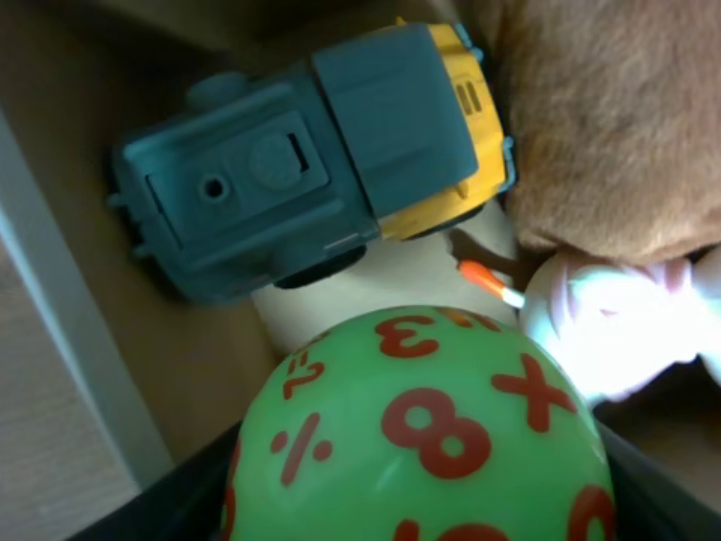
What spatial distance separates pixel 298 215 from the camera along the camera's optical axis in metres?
0.11

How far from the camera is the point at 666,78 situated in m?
0.10

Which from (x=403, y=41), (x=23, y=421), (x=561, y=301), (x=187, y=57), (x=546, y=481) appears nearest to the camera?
(x=546, y=481)

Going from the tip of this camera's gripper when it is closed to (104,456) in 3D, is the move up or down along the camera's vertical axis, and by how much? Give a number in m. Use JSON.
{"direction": "down", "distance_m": 0.037}

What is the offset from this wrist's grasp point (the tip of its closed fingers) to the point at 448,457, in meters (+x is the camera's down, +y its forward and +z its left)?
(-0.010, -0.035, -0.002)

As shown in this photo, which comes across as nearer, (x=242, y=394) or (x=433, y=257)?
(x=242, y=394)

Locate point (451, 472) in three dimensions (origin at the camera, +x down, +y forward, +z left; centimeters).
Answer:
(2.5, 5.9, -1.1)

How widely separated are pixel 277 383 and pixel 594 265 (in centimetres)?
9.6

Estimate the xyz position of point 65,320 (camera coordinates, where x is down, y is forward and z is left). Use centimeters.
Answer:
(0.9, 8.9, 5.0)

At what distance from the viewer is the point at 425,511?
0.06 metres

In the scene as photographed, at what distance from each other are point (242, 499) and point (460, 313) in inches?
1.69

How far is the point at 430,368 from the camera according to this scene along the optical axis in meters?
0.07

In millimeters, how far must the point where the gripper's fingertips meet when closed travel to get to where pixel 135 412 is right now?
52

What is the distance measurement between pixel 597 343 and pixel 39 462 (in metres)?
0.20

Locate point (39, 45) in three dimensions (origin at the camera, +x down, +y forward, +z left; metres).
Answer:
(-0.047, 0.109, 0.067)

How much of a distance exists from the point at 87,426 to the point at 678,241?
0.689 ft

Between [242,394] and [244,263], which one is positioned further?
[242,394]

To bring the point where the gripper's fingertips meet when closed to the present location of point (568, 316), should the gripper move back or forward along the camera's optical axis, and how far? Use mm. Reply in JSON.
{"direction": "forward", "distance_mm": 39}

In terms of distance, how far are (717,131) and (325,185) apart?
89 mm

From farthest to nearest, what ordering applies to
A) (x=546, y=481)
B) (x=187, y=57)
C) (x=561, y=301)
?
(x=187, y=57) → (x=561, y=301) → (x=546, y=481)

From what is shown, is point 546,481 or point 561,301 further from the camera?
point 561,301

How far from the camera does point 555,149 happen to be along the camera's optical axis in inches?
4.61

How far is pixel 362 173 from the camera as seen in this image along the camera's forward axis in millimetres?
106

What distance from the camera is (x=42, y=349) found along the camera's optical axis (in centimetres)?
19.1

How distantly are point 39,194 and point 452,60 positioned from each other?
0.09 m

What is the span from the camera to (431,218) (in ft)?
0.38

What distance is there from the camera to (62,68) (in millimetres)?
115
